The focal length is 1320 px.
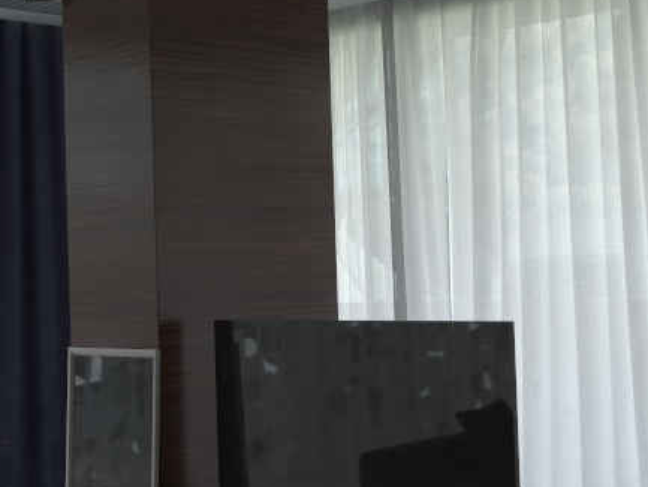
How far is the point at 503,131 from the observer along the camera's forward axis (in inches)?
204

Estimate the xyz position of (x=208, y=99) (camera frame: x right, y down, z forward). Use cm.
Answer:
(-38, -48, 448)

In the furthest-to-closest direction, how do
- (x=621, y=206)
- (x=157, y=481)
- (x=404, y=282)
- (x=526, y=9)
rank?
(x=404, y=282) > (x=526, y=9) > (x=621, y=206) > (x=157, y=481)

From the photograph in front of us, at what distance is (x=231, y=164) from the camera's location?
454cm

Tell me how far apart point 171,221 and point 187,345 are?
41 centimetres

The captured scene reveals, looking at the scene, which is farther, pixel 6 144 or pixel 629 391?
pixel 6 144

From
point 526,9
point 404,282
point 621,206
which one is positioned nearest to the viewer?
point 621,206

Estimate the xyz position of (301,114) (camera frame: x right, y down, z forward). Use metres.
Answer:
(-0.08, -0.46, 4.76)

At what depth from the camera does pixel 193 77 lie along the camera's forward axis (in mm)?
4442

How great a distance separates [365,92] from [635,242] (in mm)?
1505

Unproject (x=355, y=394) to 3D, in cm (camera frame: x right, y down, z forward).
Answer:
(9, 44, 387)

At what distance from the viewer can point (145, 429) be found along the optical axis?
4.33 m

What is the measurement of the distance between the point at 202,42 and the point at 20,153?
1757 millimetres

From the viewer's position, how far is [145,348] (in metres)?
4.36

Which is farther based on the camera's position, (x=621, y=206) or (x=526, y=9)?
(x=526, y=9)

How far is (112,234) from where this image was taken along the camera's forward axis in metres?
4.49

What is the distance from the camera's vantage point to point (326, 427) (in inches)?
156

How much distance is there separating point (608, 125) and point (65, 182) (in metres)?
2.49

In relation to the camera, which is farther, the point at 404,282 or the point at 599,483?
the point at 404,282

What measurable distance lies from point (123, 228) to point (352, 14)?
73.2 inches

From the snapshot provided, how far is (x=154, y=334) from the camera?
4324 mm

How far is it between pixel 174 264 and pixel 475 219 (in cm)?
139

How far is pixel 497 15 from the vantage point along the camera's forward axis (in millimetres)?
5186
